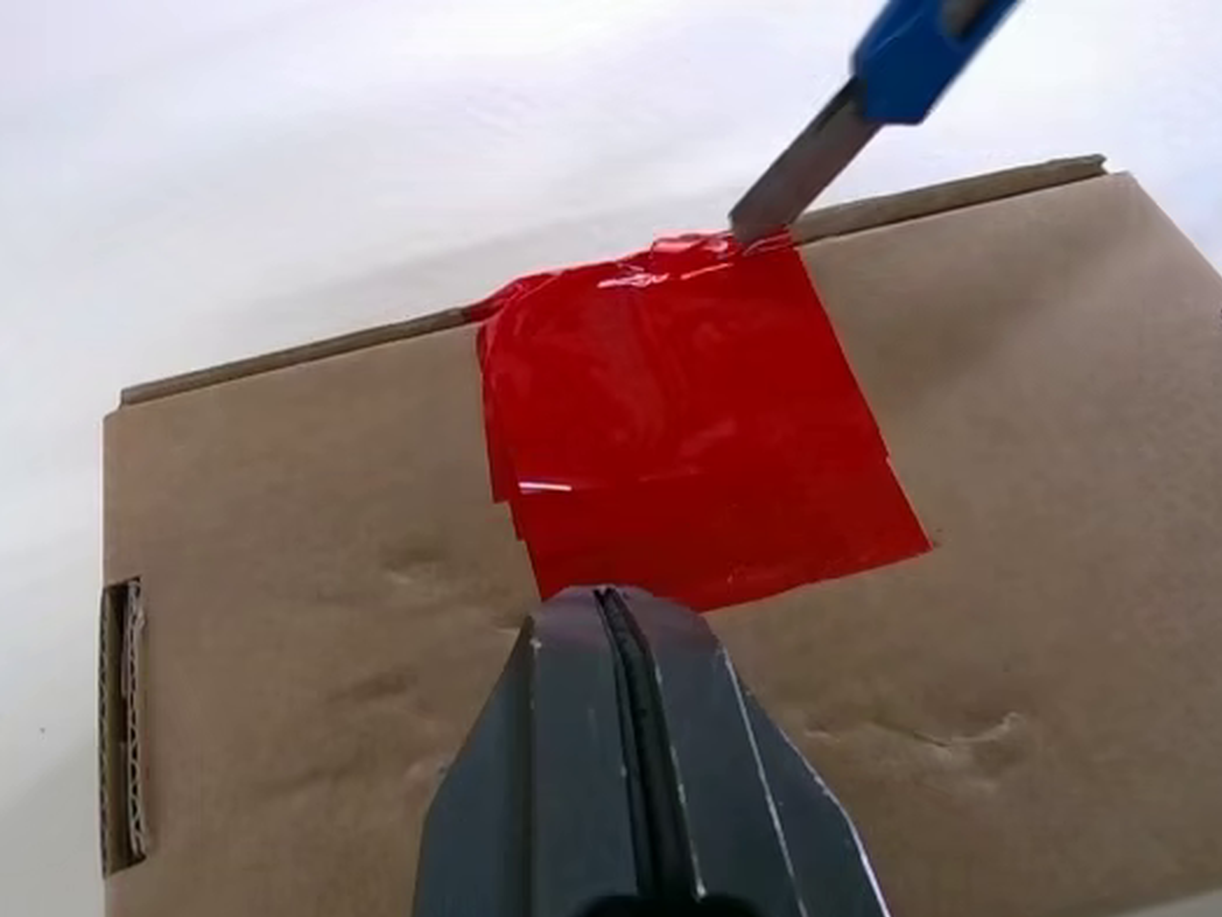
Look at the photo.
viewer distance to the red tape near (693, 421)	12.6 centimetres
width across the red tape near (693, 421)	5.2 centimetres
